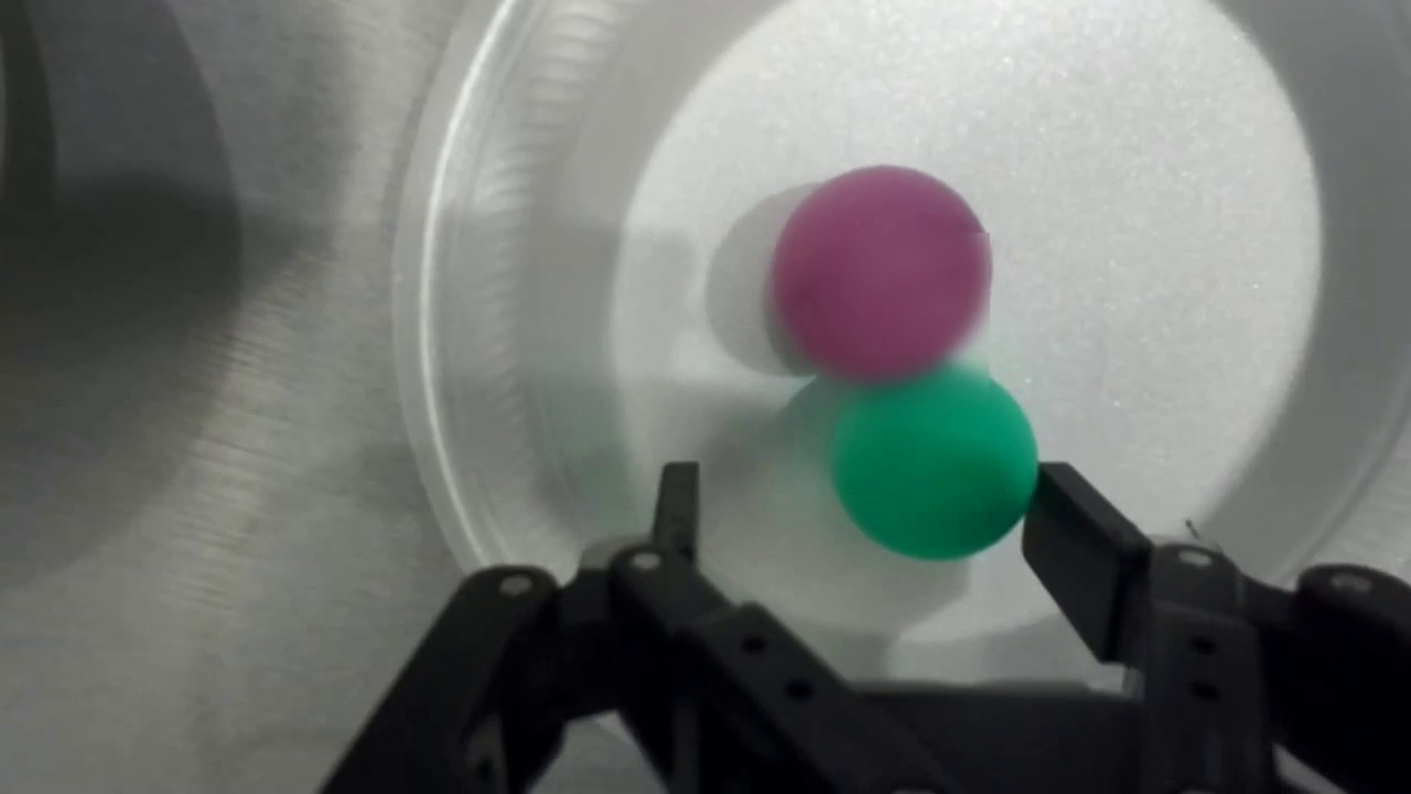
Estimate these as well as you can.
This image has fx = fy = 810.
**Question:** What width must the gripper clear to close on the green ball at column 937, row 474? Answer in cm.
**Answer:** roughly 3.9 cm

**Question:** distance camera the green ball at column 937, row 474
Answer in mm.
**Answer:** roughly 153 mm

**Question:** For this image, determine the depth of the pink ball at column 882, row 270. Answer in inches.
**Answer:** roughly 5.5 in

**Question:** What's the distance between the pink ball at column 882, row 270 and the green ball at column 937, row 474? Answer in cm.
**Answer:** roughly 4.1 cm

